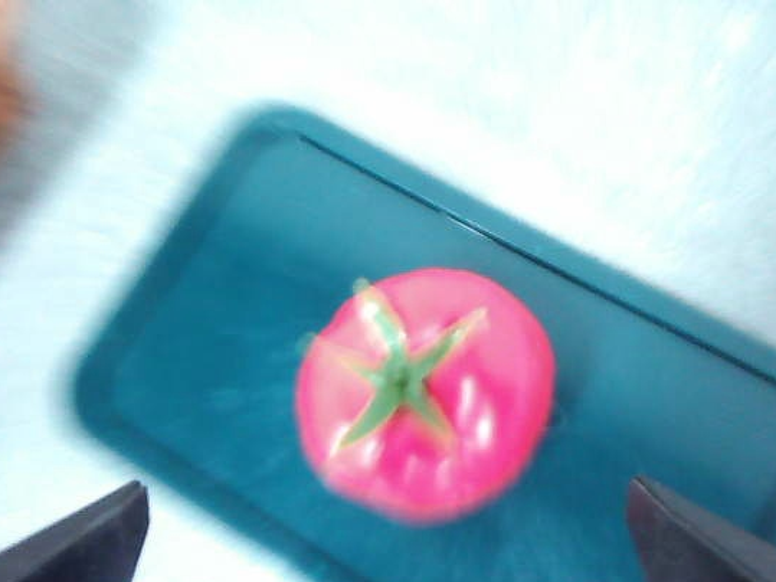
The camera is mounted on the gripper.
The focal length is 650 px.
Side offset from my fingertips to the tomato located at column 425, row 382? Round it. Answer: right: 0.01 metres
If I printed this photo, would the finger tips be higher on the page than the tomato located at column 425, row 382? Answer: no
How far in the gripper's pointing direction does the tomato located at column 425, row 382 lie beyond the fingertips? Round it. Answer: 0.06 metres
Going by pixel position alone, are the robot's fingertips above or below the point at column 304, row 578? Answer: above
